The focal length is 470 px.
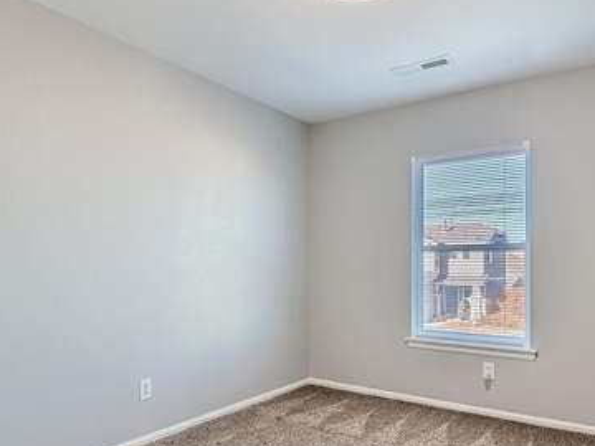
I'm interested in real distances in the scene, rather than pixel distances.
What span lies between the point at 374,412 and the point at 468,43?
2.57m

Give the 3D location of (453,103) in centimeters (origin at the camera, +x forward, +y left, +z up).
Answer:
(374, -119, 90)

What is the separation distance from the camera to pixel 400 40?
2871mm

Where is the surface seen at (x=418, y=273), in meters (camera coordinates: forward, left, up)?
(3.84, -0.98, -0.42)

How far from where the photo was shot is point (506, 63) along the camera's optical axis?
320cm

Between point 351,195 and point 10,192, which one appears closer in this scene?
point 10,192

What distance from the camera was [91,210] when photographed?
2663mm

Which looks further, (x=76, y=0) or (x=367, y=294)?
(x=367, y=294)

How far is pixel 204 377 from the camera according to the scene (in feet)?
10.7

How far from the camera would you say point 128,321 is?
279 cm

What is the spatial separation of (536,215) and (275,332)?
7.16ft

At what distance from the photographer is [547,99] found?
11.0 ft

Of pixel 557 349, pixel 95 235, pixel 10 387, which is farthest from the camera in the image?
pixel 557 349

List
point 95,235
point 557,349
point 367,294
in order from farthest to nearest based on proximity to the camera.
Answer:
point 367,294, point 557,349, point 95,235

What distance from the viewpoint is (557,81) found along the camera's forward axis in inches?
131

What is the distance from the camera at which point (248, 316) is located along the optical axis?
3687 millimetres

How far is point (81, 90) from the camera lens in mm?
2668

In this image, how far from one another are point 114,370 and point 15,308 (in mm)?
688

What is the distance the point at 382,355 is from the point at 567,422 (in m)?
1.38

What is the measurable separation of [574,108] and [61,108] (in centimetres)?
317

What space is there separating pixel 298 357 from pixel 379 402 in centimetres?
85

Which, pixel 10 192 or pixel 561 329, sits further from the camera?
pixel 561 329

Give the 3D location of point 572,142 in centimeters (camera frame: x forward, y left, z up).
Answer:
(325, -183, 52)
